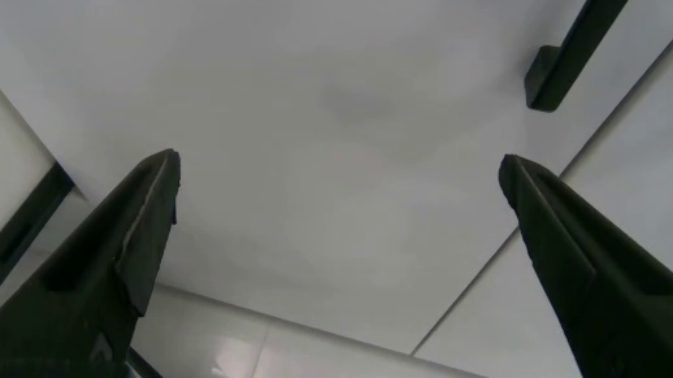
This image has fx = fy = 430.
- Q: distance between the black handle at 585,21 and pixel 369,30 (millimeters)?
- around 82 mm
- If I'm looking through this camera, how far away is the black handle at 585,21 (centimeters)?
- around 14.1 cm
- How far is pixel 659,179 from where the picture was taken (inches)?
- around 8.2 in
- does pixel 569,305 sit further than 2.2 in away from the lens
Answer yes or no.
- yes
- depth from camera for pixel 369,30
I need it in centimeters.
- around 18.7 cm
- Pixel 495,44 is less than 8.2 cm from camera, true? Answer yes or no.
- no
